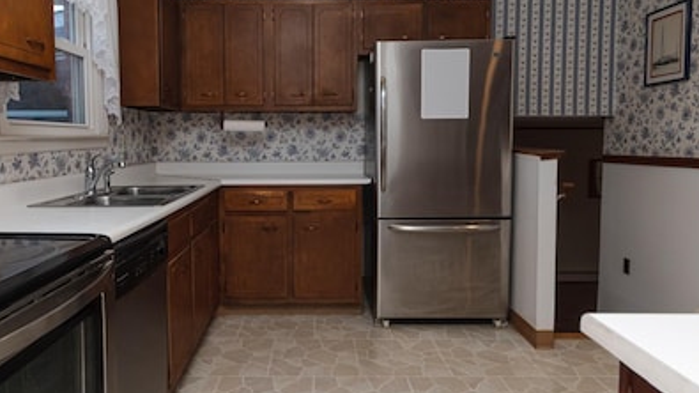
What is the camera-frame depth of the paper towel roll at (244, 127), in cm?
345.9
